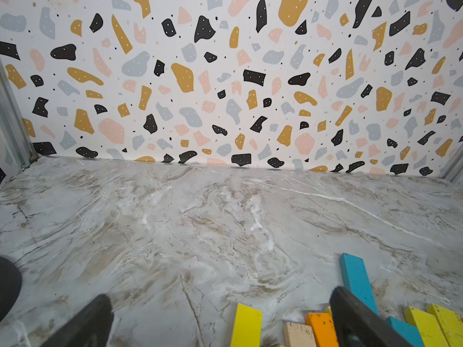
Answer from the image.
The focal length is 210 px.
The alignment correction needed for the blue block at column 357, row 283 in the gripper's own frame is 20.0cm right and 15.9cm down.
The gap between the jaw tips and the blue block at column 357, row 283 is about 29.1cm.
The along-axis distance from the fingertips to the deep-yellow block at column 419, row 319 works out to 10.2cm.
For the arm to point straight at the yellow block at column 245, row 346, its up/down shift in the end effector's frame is 14.9cm down.
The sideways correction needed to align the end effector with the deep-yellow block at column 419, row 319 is 26.1cm right.
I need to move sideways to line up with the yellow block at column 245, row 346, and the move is 3.3cm right.
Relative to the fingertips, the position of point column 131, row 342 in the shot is lower.
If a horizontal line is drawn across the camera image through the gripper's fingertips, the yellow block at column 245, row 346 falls below it.
